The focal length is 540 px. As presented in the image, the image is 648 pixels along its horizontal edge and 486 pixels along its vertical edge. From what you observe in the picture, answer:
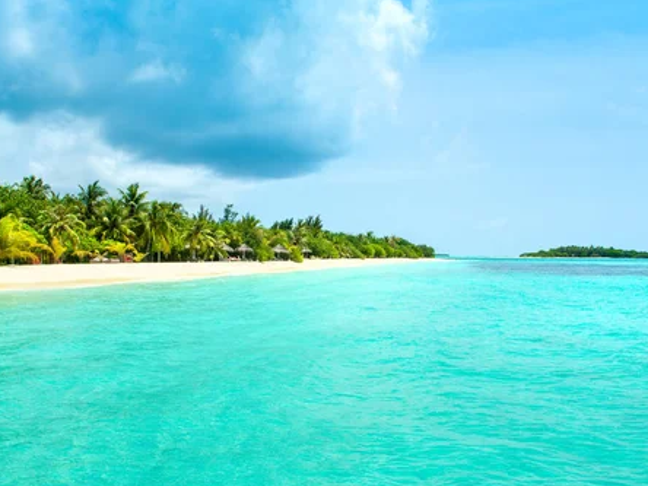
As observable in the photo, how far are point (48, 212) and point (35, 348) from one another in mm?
40983

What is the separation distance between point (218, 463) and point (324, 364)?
5428 millimetres

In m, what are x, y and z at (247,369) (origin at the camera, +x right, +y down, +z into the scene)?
(-1.43, 2.36, 9.96)

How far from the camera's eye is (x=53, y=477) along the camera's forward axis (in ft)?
16.0

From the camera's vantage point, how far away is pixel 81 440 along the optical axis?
234 inches

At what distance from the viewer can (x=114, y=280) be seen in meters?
35.4

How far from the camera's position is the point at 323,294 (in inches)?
1182

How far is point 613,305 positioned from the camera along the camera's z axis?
84.9ft

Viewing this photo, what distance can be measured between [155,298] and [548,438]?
20716 mm

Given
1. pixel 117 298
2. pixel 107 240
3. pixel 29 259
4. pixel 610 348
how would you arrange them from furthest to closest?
pixel 107 240 → pixel 29 259 → pixel 117 298 → pixel 610 348

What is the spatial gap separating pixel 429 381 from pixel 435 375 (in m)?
0.55

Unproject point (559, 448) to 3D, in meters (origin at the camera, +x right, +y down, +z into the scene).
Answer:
(2.63, 2.31, 6.28)

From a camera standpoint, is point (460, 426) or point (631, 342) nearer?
point (460, 426)

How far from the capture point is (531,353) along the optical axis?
1251 centimetres

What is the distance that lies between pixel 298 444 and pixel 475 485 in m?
1.94

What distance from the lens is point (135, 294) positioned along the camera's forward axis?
1055 inches

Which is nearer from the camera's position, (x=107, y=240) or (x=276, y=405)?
(x=276, y=405)

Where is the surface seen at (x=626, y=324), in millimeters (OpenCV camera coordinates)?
(9947, 2716, 18769)

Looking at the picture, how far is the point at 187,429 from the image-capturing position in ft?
21.1

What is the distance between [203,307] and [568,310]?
15040 millimetres

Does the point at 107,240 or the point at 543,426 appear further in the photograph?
the point at 107,240

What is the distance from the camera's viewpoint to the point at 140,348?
11.8m

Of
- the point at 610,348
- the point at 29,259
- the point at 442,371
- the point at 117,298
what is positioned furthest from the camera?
the point at 29,259
